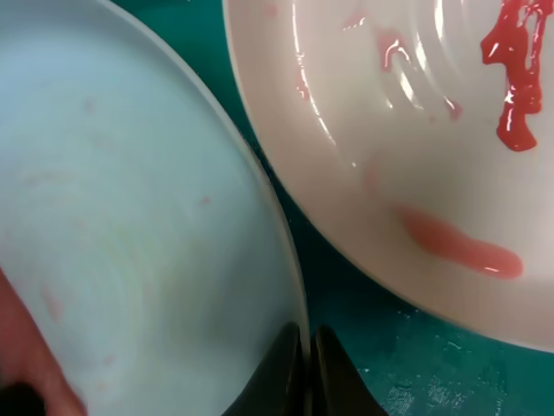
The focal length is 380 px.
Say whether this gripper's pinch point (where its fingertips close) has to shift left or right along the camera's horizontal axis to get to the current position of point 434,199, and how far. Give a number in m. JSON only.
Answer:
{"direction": "right", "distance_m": 0.039}

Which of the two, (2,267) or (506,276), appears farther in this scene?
(2,267)

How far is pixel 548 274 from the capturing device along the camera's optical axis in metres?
0.10

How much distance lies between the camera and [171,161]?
0.12 m

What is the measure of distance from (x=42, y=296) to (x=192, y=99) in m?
0.09

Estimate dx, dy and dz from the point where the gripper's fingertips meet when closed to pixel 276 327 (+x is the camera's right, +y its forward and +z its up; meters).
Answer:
(-0.007, 0.012, 0.000)

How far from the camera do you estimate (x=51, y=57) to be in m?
0.12

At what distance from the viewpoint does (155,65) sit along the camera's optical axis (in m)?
0.12

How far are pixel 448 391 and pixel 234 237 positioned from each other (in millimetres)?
83

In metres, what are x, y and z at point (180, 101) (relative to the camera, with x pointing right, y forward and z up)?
(-0.028, 0.113, 0.032)

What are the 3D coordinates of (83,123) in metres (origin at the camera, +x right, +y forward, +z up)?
(-0.061, 0.123, 0.027)

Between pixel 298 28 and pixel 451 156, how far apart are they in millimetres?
57

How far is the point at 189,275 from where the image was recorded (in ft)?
0.39

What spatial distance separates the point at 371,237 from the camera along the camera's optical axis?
10.4 cm

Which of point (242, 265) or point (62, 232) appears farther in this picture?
point (62, 232)

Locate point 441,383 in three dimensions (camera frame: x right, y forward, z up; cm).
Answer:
(5.2, 11.5, -5.6)

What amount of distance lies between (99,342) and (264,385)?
0.299ft

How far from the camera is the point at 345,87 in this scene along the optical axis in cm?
10.7

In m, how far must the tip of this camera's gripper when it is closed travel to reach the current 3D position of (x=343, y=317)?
0.03

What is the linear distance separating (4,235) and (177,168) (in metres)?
0.07

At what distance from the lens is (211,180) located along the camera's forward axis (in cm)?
11.1

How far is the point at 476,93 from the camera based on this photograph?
10.0cm

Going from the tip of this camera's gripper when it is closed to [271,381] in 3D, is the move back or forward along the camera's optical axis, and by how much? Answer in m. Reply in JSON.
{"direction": "back", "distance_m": 0.030}
